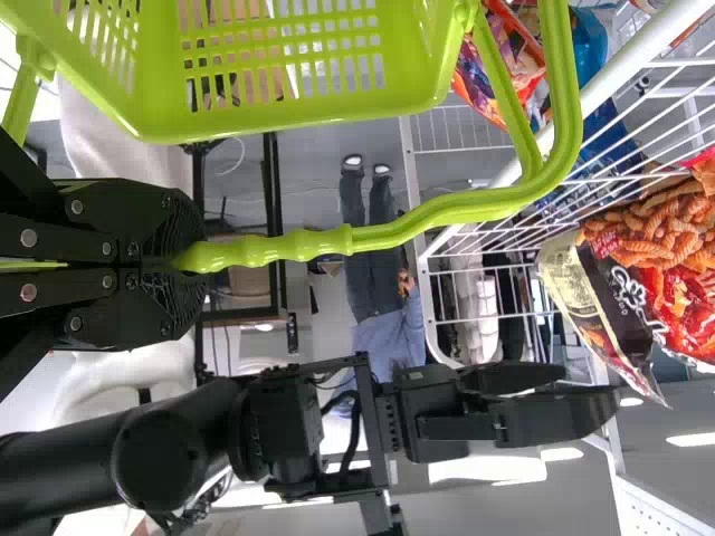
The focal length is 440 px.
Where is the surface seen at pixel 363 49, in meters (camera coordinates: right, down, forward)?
(0.005, -0.140, 0.286)

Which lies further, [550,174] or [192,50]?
[192,50]

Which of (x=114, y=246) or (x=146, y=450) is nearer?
(x=114, y=246)

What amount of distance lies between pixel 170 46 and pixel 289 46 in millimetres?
76

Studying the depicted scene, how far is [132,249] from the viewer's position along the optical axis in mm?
153

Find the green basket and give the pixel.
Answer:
(280, 106)

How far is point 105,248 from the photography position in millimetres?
141

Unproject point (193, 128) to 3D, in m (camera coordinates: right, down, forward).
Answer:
(-0.102, -0.085, 0.274)

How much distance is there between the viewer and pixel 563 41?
5.77 inches

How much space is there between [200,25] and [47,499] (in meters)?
0.342

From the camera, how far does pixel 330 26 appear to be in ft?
0.958

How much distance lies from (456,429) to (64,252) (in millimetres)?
243

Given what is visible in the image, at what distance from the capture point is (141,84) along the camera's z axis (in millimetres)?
264

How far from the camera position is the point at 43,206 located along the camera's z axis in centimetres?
12.5

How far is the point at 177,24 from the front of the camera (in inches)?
11.11

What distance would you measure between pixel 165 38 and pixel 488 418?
314 mm

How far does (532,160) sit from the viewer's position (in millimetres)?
164
